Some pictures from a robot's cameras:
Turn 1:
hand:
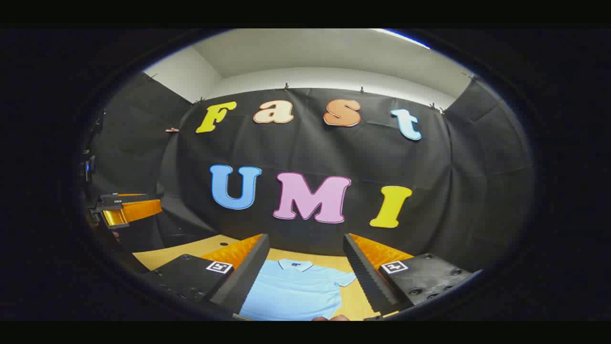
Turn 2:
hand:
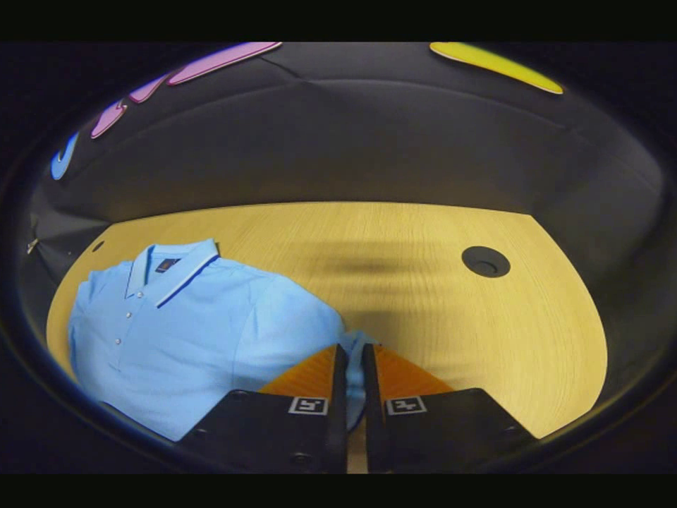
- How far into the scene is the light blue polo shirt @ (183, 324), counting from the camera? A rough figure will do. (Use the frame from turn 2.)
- 6 inches.
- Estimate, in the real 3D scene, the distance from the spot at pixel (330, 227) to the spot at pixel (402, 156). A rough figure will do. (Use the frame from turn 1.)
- 24 inches.
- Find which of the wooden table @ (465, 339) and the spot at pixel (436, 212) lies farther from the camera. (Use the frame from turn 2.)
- The spot at pixel (436, 212).
